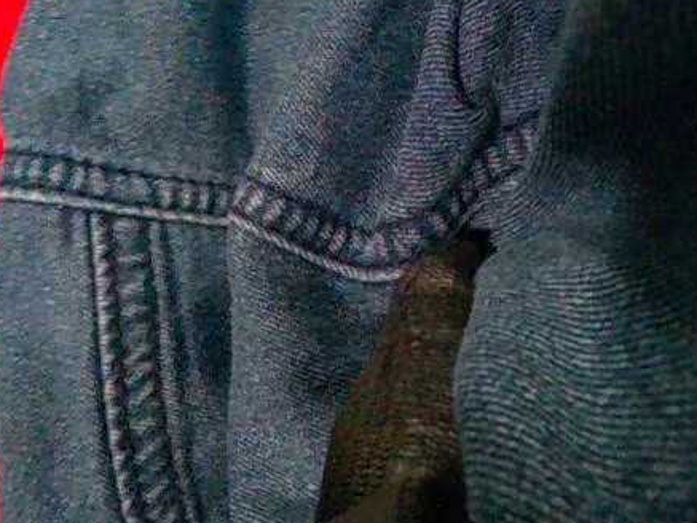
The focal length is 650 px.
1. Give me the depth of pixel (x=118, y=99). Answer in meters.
0.112 m
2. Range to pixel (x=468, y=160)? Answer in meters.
0.096 m
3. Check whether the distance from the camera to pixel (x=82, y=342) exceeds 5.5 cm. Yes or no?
Yes
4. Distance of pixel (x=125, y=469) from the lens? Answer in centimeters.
10.5 cm
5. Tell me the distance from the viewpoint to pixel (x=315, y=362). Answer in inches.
4.0 in
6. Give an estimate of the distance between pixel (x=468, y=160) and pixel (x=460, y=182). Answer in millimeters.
4 mm
